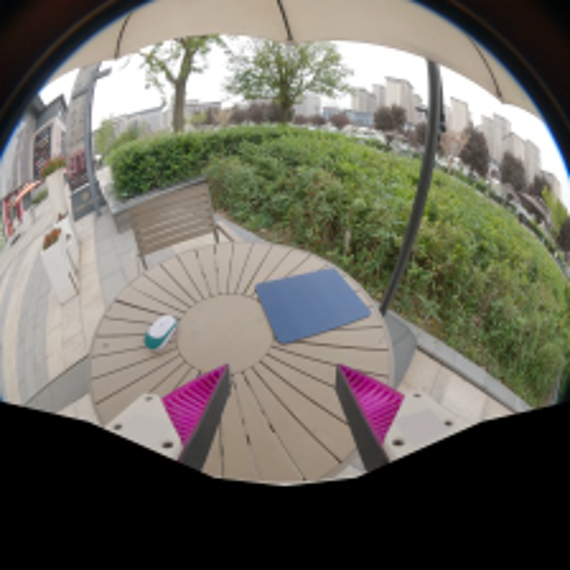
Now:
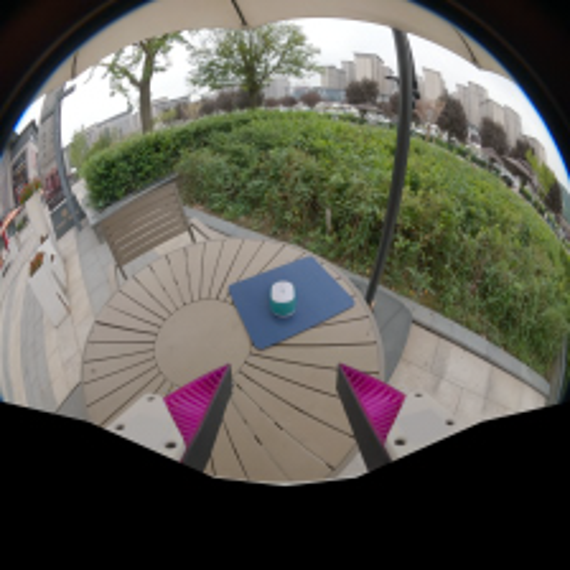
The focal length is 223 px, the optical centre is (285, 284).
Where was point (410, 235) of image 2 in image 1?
[424, 263]
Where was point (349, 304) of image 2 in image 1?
[366, 313]
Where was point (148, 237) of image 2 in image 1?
[174, 232]
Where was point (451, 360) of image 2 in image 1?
[450, 387]
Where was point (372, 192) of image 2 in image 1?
[392, 218]
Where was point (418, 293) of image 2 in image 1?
[425, 321]
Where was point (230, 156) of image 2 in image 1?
[258, 168]
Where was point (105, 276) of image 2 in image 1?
[120, 264]
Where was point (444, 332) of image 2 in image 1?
[446, 360]
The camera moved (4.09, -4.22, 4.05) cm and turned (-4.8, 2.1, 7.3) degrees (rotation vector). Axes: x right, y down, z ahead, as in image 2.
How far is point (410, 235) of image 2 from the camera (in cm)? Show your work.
Same point in image 1: (424, 263)
Lens distortion: too large to triangulate
Depth ≈ 132.3 cm
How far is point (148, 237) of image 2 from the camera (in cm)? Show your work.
Same point in image 1: (174, 232)
Lens distortion: too large to triangulate
Depth ≈ 97.7 cm
